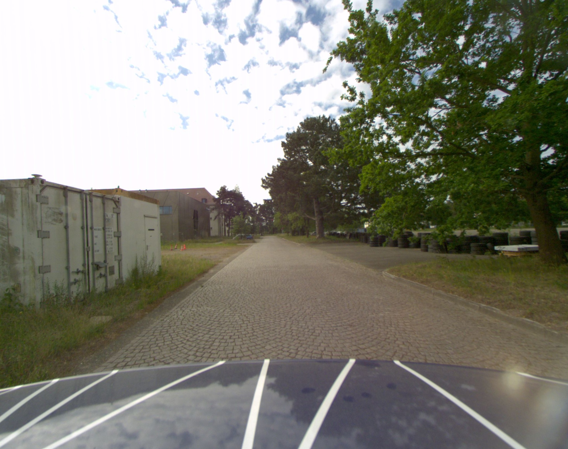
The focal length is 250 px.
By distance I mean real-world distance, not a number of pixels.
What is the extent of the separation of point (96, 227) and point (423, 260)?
13.5 meters

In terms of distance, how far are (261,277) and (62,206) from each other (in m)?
6.11

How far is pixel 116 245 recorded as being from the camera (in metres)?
6.46

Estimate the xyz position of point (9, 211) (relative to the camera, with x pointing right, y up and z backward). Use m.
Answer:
(-4.81, 0.23, -4.10)

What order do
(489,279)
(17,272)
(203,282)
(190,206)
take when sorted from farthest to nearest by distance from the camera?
(190,206) → (203,282) → (489,279) → (17,272)

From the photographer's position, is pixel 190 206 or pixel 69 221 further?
pixel 190 206

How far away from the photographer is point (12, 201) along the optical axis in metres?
4.11

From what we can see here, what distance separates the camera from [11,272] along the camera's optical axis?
4.06 metres

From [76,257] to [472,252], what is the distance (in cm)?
1701

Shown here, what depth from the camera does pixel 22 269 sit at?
13.4 feet

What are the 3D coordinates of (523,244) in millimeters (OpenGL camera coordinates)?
(11830, -1031, -13376)

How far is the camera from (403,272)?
8.92m

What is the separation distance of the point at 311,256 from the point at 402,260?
5.69 meters

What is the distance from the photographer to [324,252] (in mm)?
18948

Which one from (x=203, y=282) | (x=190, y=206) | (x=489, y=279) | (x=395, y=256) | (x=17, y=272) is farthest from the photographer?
(x=190, y=206)

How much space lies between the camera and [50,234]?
14.8ft

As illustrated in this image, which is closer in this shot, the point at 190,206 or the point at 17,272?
the point at 17,272

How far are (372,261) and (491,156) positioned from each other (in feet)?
21.6

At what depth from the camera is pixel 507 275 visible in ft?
23.3

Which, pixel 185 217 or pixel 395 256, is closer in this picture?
pixel 395 256

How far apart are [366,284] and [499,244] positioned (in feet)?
34.7

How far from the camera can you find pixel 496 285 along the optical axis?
6414 mm

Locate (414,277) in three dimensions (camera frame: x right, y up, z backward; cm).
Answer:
(390, -161, -786)
